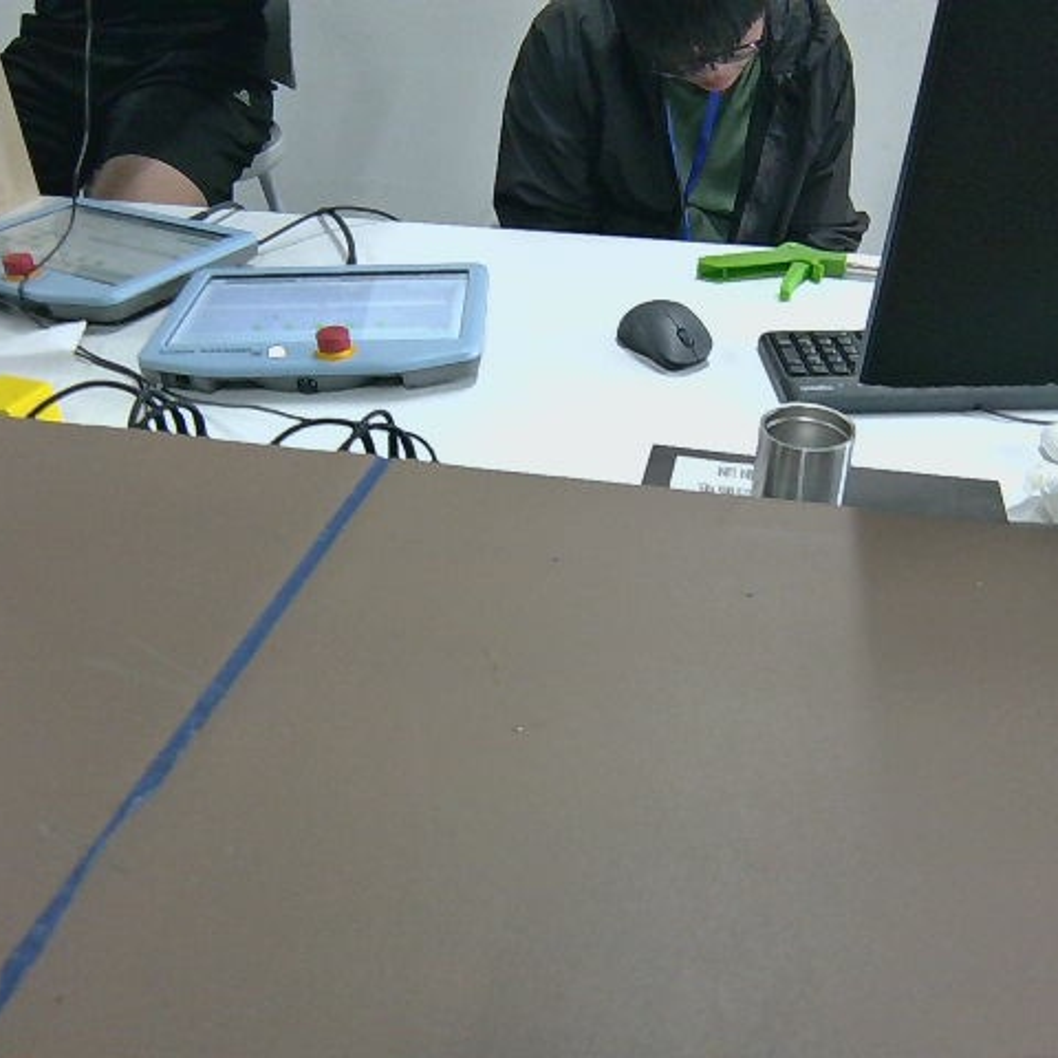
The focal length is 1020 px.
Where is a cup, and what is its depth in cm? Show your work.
Location: (807, 439)
Edges: (759, 446), (848, 459)
Size in pixels = sqrt((848 - 759)**2 + (459 - 446)**2) = 90 px
Physical size ~ 5.2 cm
Depth = focal length * physical size / size in pixels = 1020 * 5.2 / 90 = 58.9 cm
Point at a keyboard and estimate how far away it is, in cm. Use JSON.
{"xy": [812, 364], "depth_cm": 89.3}
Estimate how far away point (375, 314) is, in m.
0.95
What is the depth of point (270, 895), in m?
0.36
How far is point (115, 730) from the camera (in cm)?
42.8
